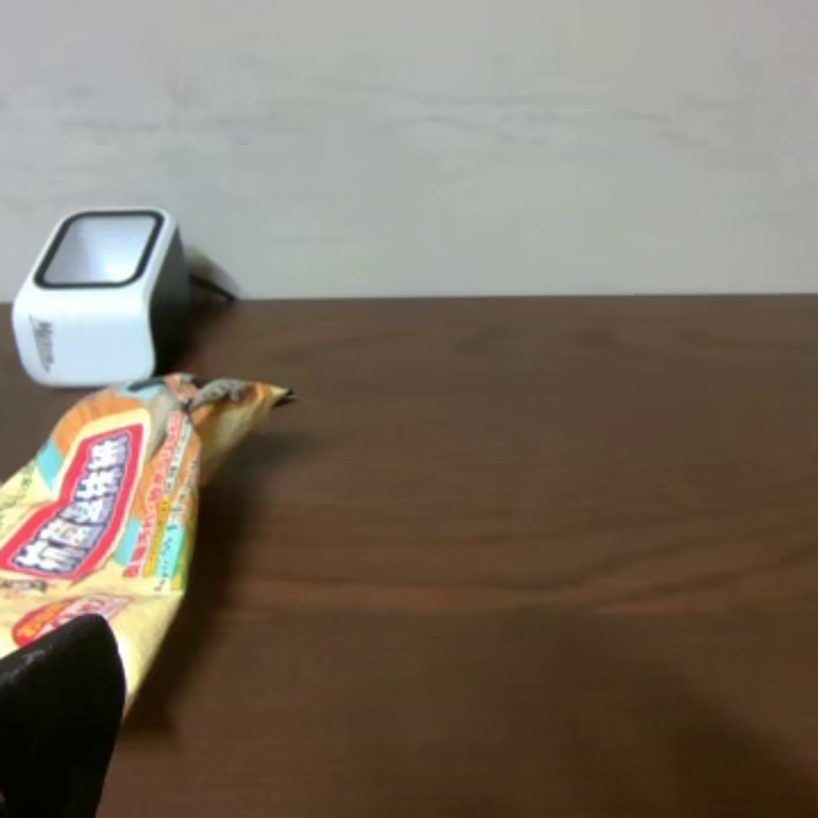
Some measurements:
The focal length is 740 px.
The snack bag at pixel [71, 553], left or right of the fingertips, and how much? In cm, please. left 17.0
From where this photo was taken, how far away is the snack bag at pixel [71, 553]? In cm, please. 30.1
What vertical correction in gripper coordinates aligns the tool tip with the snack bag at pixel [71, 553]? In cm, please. down 10.9
